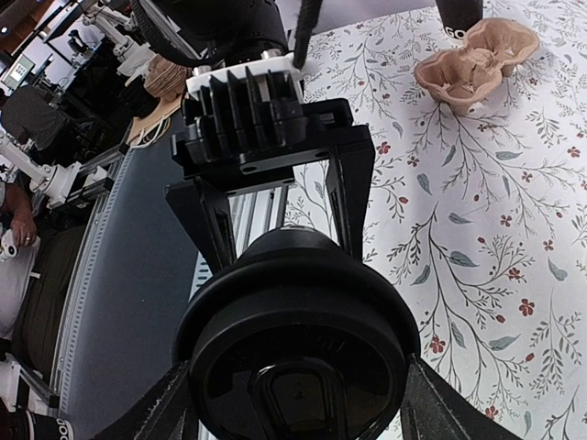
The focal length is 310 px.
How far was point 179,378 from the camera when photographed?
81 mm

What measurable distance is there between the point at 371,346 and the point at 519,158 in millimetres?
335

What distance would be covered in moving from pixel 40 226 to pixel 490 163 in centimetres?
125.1

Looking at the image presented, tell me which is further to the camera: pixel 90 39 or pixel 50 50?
pixel 90 39

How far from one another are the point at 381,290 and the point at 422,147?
0.32m

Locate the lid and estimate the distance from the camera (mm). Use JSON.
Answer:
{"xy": [298, 330], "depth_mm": 84}

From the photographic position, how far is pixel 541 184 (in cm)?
27.0

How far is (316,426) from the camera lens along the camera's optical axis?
0.295 ft

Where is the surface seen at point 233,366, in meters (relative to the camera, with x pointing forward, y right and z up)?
(0.085, -0.018, -0.044)

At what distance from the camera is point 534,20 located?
35.8 centimetres

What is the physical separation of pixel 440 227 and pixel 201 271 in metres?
0.32

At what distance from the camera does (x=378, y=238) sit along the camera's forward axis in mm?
336

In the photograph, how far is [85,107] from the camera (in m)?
2.63

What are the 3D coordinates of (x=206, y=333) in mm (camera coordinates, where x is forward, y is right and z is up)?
(85, -26, -34)

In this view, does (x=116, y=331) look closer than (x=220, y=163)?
No

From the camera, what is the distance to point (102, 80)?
2921 mm

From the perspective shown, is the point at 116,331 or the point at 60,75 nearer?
the point at 116,331

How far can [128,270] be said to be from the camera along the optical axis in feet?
1.68
